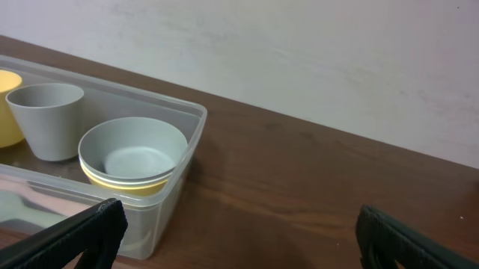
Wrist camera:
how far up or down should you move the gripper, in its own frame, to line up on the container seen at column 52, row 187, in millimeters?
Down: 44 millimeters
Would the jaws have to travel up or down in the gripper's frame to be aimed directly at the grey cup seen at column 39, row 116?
Down
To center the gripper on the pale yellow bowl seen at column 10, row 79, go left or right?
Left
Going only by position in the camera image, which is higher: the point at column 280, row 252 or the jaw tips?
The jaw tips
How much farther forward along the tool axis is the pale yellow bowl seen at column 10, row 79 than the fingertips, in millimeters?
Approximately 232 millimeters
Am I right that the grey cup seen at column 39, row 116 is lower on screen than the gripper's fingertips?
No
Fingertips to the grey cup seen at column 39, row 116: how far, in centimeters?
Approximately 28.3 centimeters
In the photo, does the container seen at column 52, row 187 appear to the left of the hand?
Yes
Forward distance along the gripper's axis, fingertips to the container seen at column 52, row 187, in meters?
Approximately 0.079 meters
